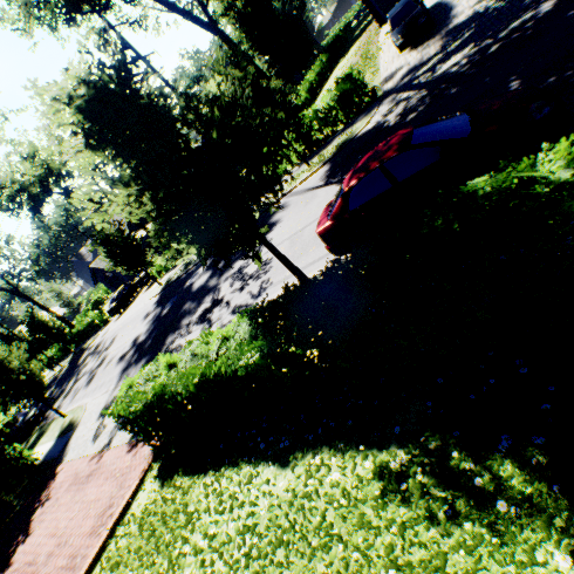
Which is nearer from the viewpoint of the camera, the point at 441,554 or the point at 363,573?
the point at 441,554

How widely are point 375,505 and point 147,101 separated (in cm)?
747

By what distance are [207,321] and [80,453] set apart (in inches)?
290

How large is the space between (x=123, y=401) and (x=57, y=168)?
64.9ft

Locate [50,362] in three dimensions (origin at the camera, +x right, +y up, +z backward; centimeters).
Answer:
(-3017, -947, -4596)

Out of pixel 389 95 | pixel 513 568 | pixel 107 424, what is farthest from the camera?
pixel 389 95

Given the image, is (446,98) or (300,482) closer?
(300,482)

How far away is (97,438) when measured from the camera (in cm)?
1422

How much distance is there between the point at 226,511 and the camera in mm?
6121

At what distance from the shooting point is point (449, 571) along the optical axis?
3601 mm

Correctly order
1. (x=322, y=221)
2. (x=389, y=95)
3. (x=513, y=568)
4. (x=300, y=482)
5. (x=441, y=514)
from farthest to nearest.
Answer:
(x=389, y=95), (x=322, y=221), (x=300, y=482), (x=441, y=514), (x=513, y=568)

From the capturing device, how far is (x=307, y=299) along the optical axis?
5.89 meters

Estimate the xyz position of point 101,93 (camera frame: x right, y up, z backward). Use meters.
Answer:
(-3.23, 3.37, -5.99)

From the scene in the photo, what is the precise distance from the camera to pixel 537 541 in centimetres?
331

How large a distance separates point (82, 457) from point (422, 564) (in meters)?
14.3

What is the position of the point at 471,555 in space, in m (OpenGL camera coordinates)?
(1.55, -2.28, -3.55)

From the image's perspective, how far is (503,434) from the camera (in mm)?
4139

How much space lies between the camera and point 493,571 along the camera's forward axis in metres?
3.34

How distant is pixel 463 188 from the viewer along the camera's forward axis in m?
4.55

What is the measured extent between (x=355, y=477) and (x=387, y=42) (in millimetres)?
25689

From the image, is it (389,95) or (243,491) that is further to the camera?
(389,95)

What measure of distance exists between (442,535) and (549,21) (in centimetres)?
1275

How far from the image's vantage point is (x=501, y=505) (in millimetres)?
3621
